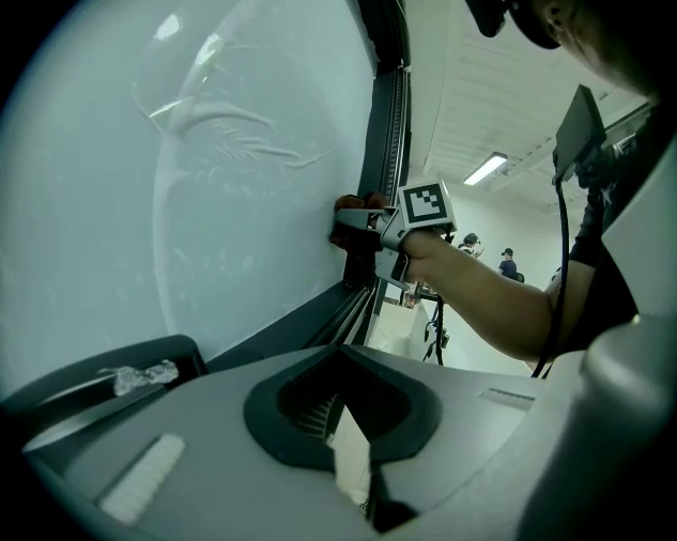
Check if point (386, 240) is closer to camera than point (217, 314).
1) Yes 2) No
2)
Estimate the true distance between point (429, 388) and point (288, 288).
1) 10 centimeters 2) 3 centimeters 3) 20 centimeters 4) 5 centimeters
3)
State how much farther from the camera point (286, 222) is than point (247, 247).
1) 4 centimeters 2) 1 centimeter 3) 8 centimeters 4) 2 centimeters
1)
Can you tell how far point (303, 182) is from the camera?
1) 12 centimeters 2) 19 centimeters
2)
From point (286, 222), how far is point (217, 314)?
1) 12 centimeters 2) 18 centimeters
1)
